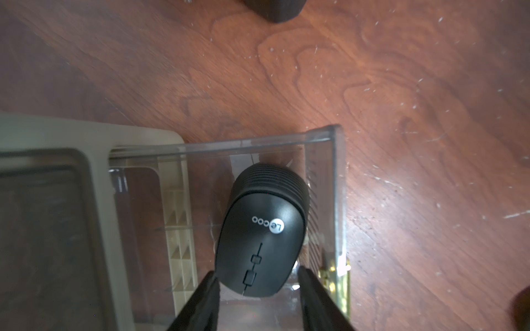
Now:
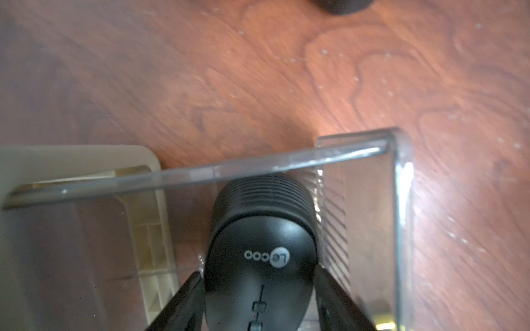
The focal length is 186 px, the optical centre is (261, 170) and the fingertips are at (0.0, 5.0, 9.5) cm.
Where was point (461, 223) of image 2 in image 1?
[383, 169]
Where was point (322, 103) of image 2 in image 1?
[274, 87]
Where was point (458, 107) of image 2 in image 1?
[370, 82]
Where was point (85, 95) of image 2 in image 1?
[100, 94]
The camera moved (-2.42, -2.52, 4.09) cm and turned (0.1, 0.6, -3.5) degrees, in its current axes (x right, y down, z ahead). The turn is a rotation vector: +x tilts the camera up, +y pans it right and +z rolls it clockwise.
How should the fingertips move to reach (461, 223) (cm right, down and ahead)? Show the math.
Match in image 1: (383, 169)
Lens distortion: small
With the camera's turn undone = (383, 169) rotated by (-0.1, -0.6, 3.5) degrees = (380, 177)
Shift in x = 380 - 461 = -81 px
Pixels from centre = 380 - 261 = 119 px
Depth = (focal length * move right - pixels from centre * move ahead) / shift = (186 * (-2.42) - 119 * 4.09) / (-81) = (-450.12 - 486.71) / (-81) = -936.83 / (-81) = 11.6 cm
Right of the camera: about 12.6 cm
Down from the camera: about 3.1 cm
Offset = (right, down, depth) - fingertips = (12.6, 3.1, 11.6) - (0.0, 5.0, 9.5) = (12.6, -1.9, 2.1) cm
Would the fingertips close on that exact spot? no
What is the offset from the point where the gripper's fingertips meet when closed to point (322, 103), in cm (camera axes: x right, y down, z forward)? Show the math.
Match in image 1: (274, 87)
Lens distortion: small
With the camera's turn undone = (274, 87) rotated by (-0.1, -0.6, 3.5) degrees = (277, 88)
Shift in x = 277 - 322 = -45 px
Pixels from centre = 277 - 261 = 16 px
Depth = (focal length * move right - pixels from centre * move ahead) / shift = (186 * (-2.42) - 16 * 4.09) / (-45) = (-450.12 - 65.44) / (-45) = -515.56 / (-45) = 11.5 cm
Right of the camera: about 3.8 cm
Down from the camera: about -3.8 cm
Offset = (right, down, depth) - fingertips = (3.8, -3.8, 11.5) - (0.0, 5.0, 9.5) = (3.8, -8.8, 2.0) cm
Would the fingertips close on that exact spot? no
